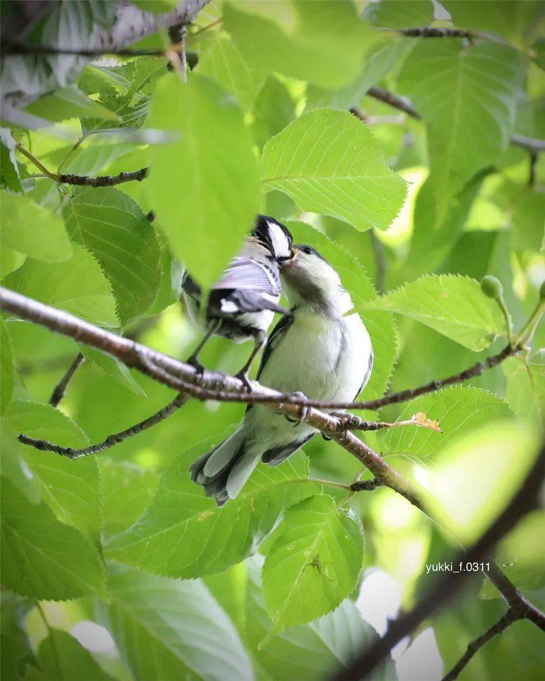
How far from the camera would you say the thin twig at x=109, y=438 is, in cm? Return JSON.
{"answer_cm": 47.9}
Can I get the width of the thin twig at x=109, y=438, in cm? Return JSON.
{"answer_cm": 0.4}
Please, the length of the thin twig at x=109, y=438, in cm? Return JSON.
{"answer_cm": 7.4}
